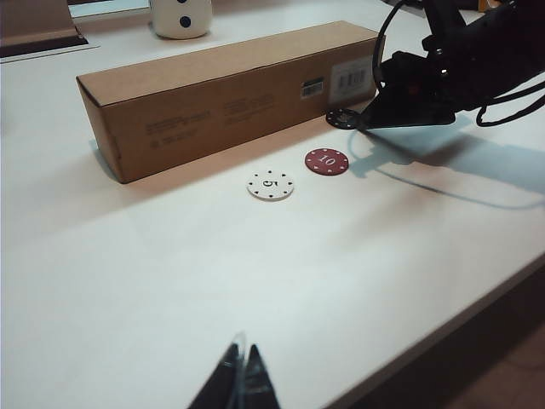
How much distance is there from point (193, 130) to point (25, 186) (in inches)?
5.45

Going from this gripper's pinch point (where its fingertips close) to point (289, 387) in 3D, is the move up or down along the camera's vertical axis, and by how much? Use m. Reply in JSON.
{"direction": "down", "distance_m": 0.053}

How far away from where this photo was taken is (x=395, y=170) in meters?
0.334

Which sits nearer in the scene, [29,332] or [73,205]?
[29,332]

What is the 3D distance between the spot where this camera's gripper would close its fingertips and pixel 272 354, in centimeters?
11.9

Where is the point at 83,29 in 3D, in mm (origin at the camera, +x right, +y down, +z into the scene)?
(-300, -269, 592)

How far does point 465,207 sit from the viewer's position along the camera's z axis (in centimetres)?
30.0

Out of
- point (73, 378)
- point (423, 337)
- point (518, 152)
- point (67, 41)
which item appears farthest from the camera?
point (67, 41)

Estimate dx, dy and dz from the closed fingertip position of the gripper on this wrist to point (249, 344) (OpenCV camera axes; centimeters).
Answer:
(-0.7, 3.8, 11.5)

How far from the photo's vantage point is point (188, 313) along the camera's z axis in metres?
0.224

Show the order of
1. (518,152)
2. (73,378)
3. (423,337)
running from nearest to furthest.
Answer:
(73,378) → (423,337) → (518,152)

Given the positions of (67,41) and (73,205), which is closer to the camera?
(73,205)

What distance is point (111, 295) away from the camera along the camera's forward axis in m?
0.232

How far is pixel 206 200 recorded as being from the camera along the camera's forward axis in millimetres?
299

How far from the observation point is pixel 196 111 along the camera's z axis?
1.033 ft

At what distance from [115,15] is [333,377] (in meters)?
0.672

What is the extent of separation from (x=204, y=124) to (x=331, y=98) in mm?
143

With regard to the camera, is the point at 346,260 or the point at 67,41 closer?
the point at 346,260

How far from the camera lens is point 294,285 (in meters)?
0.240

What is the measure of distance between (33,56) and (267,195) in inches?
16.45

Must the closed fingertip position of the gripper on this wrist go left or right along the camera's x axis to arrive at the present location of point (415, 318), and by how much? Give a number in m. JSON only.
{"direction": "right", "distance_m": 0.088}

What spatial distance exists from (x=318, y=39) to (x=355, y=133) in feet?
0.329

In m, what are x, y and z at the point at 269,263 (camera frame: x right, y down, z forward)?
(-0.007, 0.038, 0.253)

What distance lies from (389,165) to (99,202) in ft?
0.790

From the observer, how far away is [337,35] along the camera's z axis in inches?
15.54

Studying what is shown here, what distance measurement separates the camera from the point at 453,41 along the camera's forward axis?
0.282 metres

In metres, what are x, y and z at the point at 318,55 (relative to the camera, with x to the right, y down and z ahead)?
(0.035, -0.139, 0.359)
